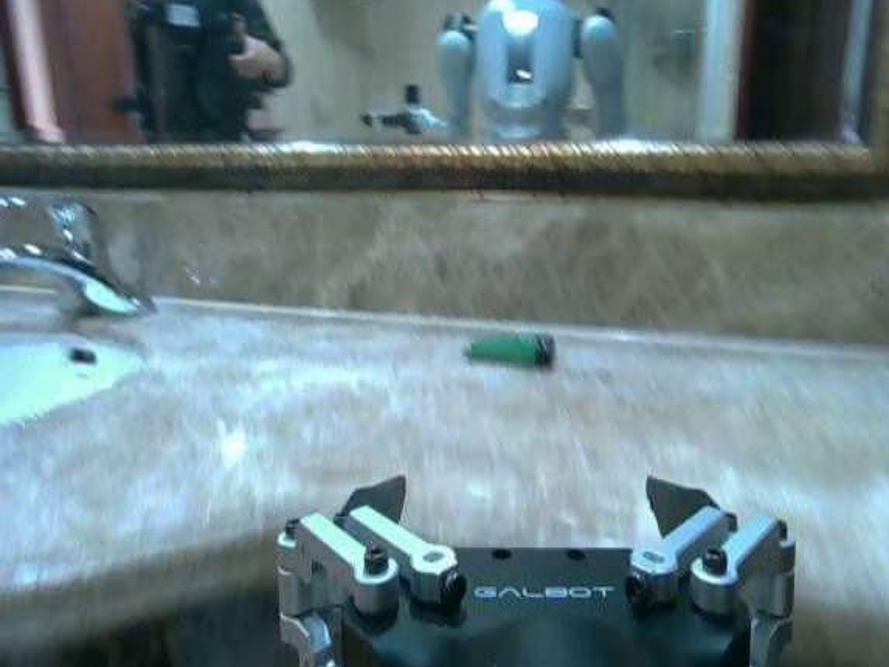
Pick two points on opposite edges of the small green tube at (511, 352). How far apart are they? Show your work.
Actual span ≈ 10.0 cm
Opposite edges: (464, 352), (554, 352)
Span in the image = 554 − 464 = 90 px
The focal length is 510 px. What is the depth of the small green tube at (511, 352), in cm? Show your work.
Depth = focal length × actual span / span in the image = 510 × 10.0 / 90 = 56.7 cm
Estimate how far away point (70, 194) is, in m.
0.828
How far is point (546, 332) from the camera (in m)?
0.642
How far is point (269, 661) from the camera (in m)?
0.345
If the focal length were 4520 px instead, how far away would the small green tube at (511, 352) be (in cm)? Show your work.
Depth = focal length × actual span / span in the image = 4520 × 10.0 / 90 = 502.2 cm
